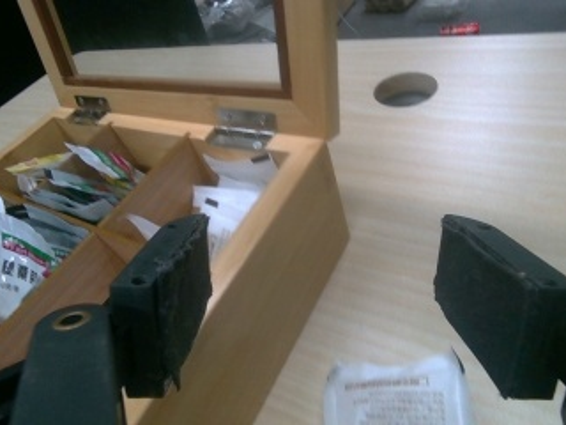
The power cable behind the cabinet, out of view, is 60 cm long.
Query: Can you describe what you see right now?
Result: Between my two black gripper fingers I see a pale tabletop with a white printed packet on it, next to an open wooden box holding small packets in its compartments.
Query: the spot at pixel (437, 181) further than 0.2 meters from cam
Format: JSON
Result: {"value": true}
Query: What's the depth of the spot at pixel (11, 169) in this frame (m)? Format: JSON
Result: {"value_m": 0.242}
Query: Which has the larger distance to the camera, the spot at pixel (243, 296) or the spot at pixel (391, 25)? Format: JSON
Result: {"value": "spot at pixel (391, 25)"}
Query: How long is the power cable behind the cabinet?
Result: 60 cm
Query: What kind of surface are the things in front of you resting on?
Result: A pale wood-grain tabletop
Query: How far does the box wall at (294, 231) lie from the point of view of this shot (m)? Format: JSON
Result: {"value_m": 0.169}
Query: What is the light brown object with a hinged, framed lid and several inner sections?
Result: It is a wooden compartment box with its lid open.
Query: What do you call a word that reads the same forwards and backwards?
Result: A palindrome
